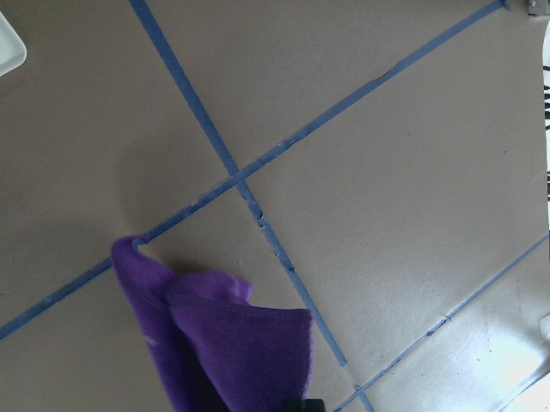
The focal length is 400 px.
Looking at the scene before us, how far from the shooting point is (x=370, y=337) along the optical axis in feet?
1.768

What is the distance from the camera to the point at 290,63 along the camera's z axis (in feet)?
1.133

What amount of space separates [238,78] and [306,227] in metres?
0.168

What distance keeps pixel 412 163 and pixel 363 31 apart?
162 millimetres

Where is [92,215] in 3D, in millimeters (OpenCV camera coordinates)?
(-145, 5, 316)

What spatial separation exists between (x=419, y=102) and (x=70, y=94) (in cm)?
33.3

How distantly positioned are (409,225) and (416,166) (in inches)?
3.02

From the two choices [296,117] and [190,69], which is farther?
[296,117]

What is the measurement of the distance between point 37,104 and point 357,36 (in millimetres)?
268

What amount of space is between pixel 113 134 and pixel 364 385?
485 millimetres

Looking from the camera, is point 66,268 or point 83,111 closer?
point 83,111

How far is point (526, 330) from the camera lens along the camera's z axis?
75.1 cm

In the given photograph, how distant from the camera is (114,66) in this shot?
0.936 feet

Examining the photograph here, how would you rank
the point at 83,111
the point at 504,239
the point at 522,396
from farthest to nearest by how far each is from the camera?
the point at 522,396
the point at 504,239
the point at 83,111

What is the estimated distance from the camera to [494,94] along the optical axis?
0.474 meters

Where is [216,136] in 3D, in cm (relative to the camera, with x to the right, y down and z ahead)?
(-5.0, -6.1, 33.9)

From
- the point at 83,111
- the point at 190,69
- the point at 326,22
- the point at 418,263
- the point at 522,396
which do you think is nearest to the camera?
the point at 83,111

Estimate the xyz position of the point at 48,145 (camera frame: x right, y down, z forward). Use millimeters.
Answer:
(-162, -45, 285)

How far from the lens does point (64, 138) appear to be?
0.288 meters

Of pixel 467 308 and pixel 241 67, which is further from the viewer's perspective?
pixel 467 308

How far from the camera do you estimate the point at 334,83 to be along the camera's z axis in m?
0.372

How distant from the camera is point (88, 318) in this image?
34.7 centimetres

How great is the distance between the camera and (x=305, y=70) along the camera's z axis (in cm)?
35.4
